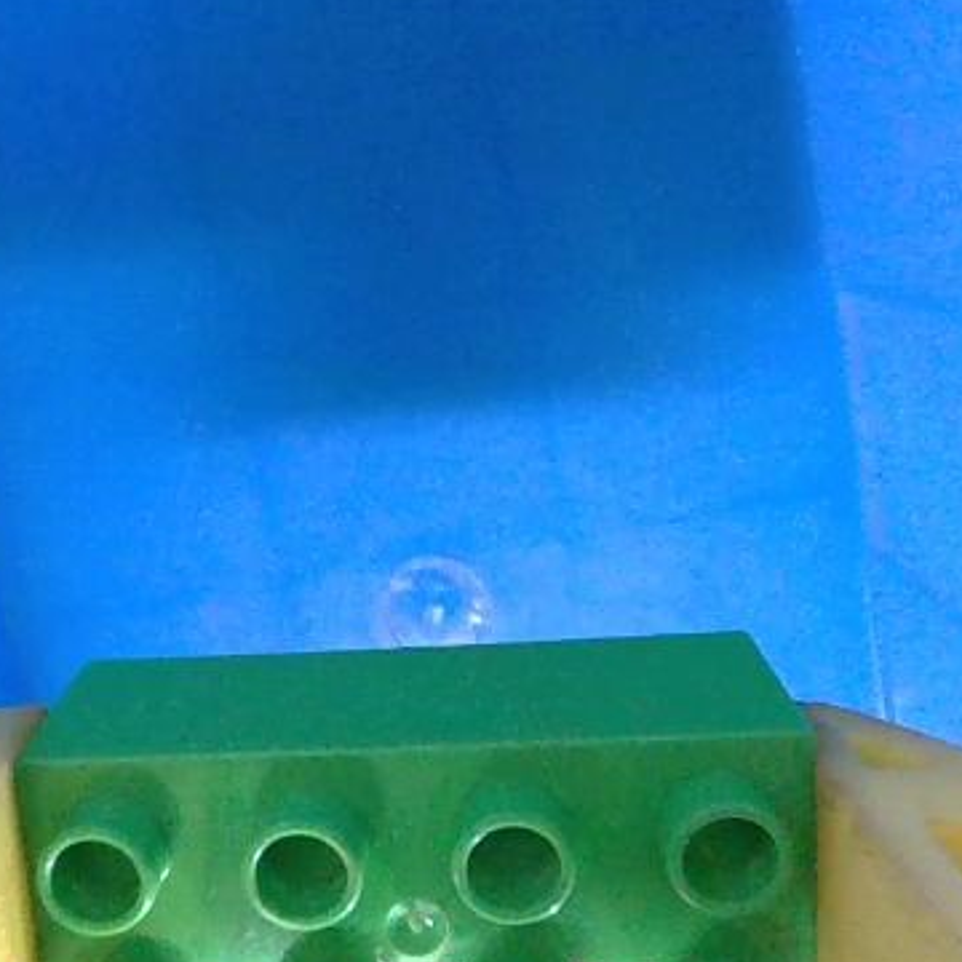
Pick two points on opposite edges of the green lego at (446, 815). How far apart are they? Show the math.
Real span ≈ 5.9 cm
Opposite edges: (22, 815), (813, 815)
Apparent span = 813 - 22 = 791 px
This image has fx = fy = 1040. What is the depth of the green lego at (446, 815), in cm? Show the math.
Distance = focal length * real span / apparent span = 1040 * 5.9 / 791 = 7.8 cm
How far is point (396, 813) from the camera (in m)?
0.08
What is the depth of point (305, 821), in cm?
7.5
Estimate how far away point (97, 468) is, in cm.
15.4
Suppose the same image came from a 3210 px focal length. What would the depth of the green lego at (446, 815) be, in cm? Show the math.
Distance = focal length * real span / apparent span = 3210 * 5.9 / 791 = 23.9 cm
